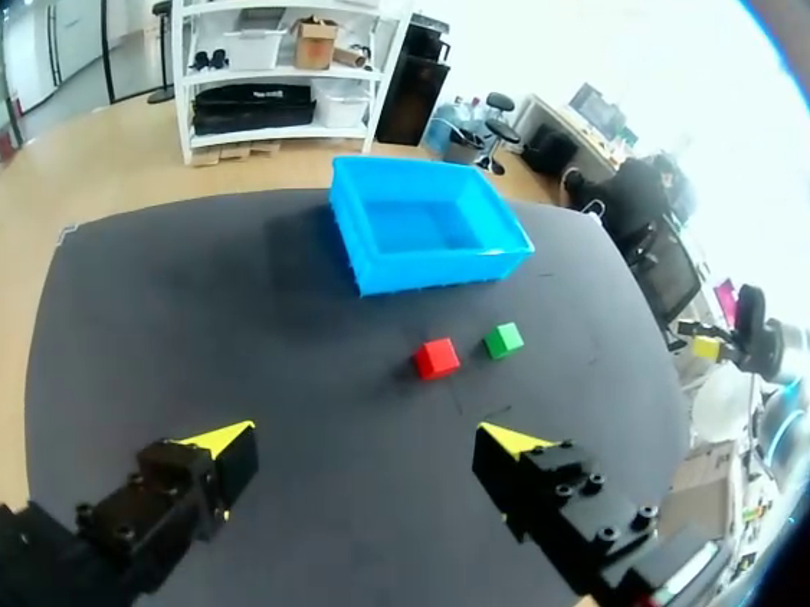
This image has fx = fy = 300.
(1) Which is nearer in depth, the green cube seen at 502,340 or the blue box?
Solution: Of the green cube seen at 502,340 and the blue box, the lower depth value goes to the green cube.
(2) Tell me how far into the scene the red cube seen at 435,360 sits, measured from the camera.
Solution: Along the camera's viewing axis, the red cube seen at 435,360 is 27.6 centimetres out.
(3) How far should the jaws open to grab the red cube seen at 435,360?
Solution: A gripper closing on the red cube seen at 435,360 needs an opening of about 4.1 centimetres.
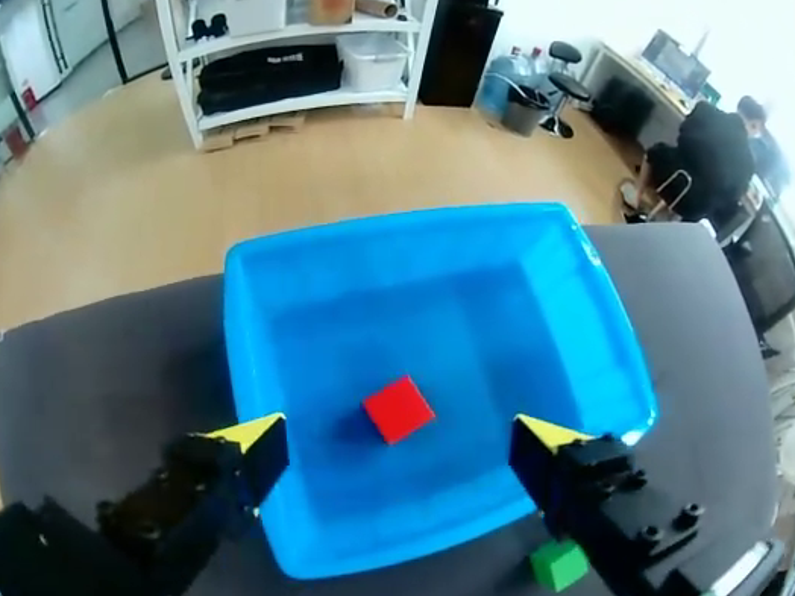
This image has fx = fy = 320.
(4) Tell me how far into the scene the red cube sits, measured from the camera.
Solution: Along the camera's viewing axis, the red cube is 16.7 centimetres out.
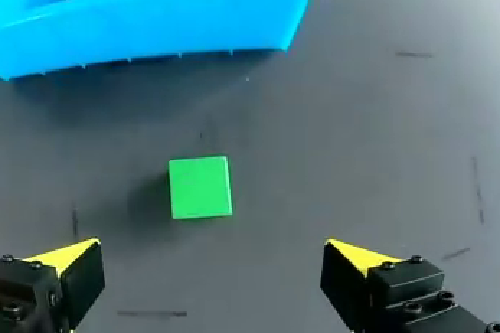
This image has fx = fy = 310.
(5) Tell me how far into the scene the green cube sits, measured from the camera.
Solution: Along the camera's viewing axis, the green cube is 15.2 centimetres out.
